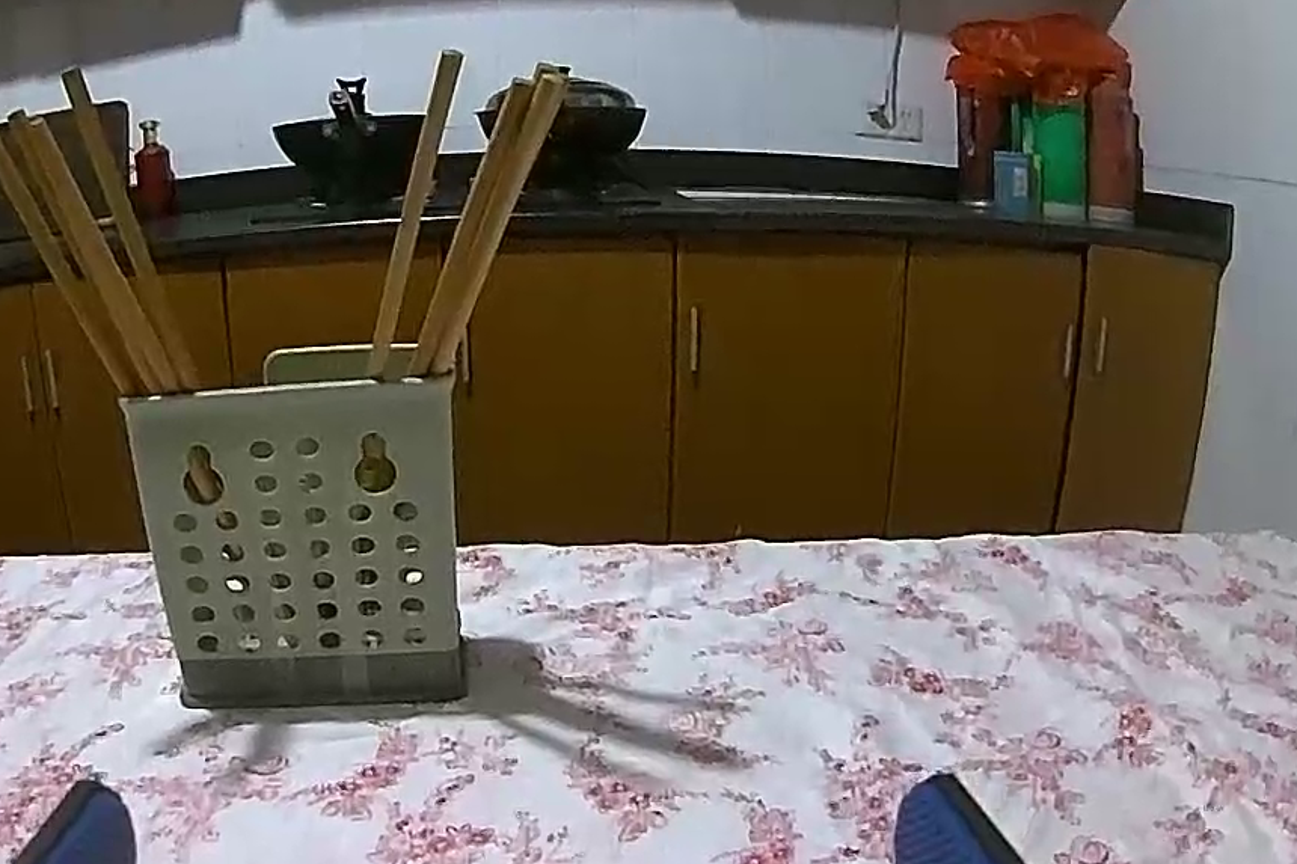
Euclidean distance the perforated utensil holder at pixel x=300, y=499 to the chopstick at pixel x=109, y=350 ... 9.9 cm.
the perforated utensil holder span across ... 12.9 cm.
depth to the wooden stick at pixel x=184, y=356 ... 34.2 cm.
